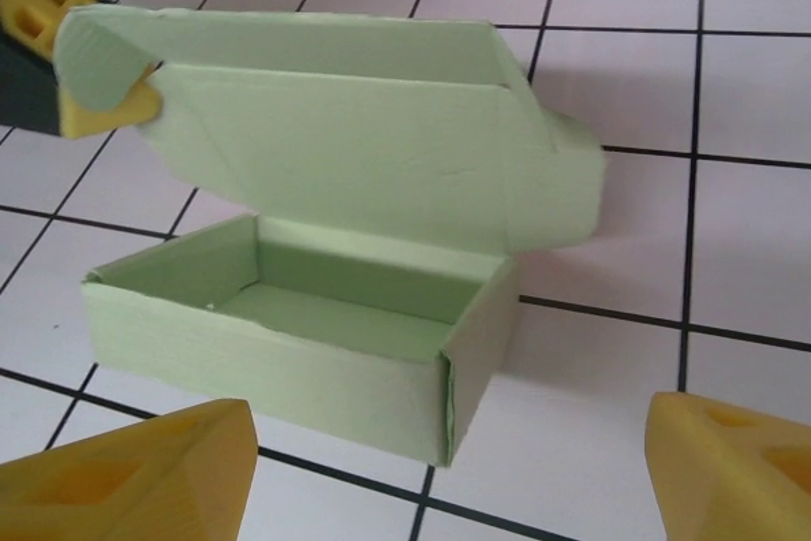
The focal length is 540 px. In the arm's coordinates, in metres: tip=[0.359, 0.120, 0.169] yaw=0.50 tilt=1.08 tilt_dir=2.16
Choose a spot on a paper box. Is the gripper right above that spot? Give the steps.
Paper box: at (301, 343)
Spot straight below the gripper: (515, 525)
Offset right in the image ≈ -0.057 m
Offset up in the image ≈ 0.044 m
Image right, in the arm's axes = (cos(yaw), sin(yaw)) = (cos(0.50), sin(0.50)) = (0.878, 0.479)
Image up, in the arm's axes = (-sin(yaw), cos(yaw)) = (-0.479, 0.878)
Move = offset right · image right + offset up · image up = -0.057 · (0.878, 0.479) + 0.044 · (-0.479, 0.878) = (-0.071, 0.011) m
New position = tip + move = (0.359, 0.120) + (-0.071, 0.011) = (0.288, 0.131) m
Length of the move = √((-0.071)² + 0.011²) = 0.072 m
Lined up (within 0.02 m)? 0.072 ≥ 0.02, so no
